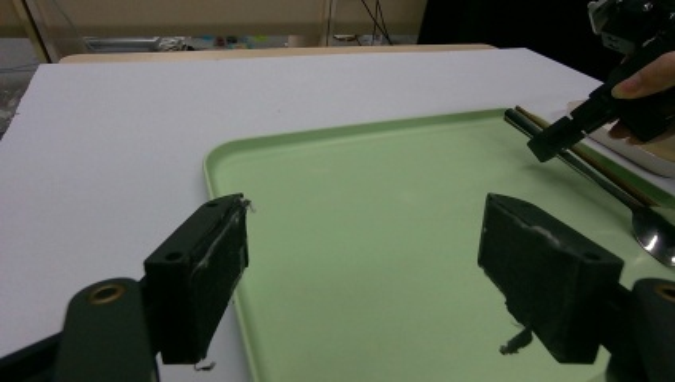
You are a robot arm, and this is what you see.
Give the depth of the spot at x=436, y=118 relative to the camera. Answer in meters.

Its depth is about 0.375 meters.

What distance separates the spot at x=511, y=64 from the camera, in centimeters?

59.6 centimeters from the camera.

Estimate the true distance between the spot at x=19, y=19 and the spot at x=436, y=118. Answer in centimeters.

My estimate is 167.7 centimeters.

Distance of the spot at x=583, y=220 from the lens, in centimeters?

Close to 28.3 centimeters.

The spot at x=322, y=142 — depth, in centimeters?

Depth: 32.8 centimeters.

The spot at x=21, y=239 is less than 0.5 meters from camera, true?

Yes.

